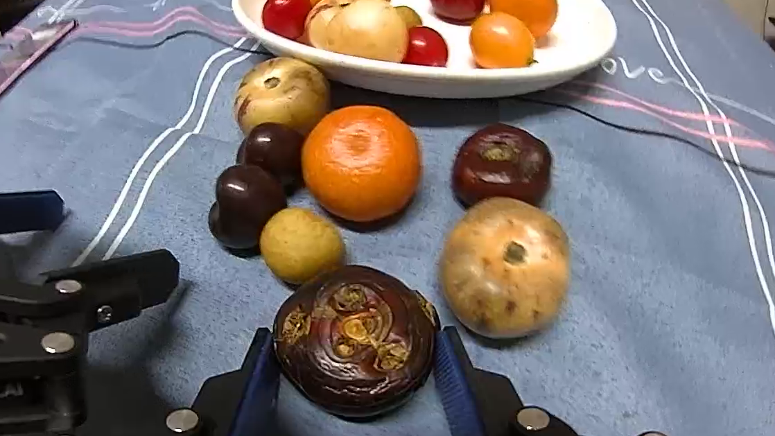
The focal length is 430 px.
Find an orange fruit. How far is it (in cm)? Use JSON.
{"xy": [359, 158], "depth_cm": 14.7}
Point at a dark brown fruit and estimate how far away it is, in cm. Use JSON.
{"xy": [355, 333], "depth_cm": 10.9}
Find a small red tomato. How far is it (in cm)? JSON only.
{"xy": [286, 11], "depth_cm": 21.5}
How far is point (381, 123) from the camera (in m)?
0.150
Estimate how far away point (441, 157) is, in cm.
18.5
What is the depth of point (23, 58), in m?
0.286
